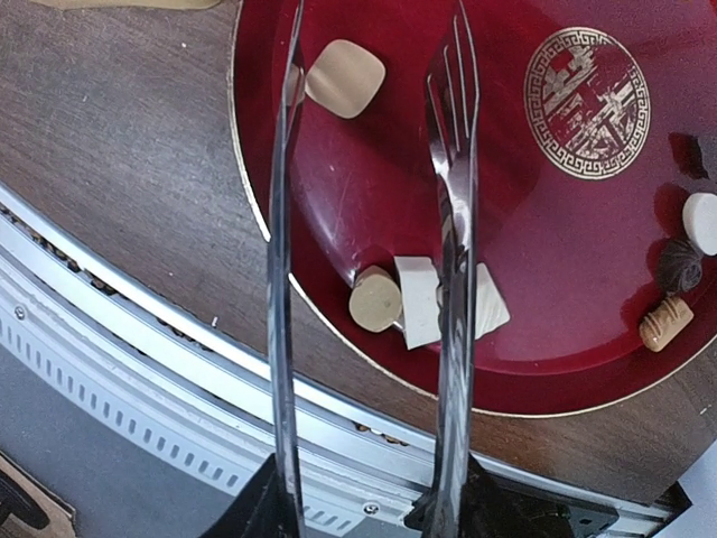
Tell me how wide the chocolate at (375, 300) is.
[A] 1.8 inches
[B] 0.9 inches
[B]
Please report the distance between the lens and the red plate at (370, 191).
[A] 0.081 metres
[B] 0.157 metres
[B]
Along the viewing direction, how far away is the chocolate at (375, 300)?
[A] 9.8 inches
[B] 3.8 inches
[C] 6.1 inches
[C]
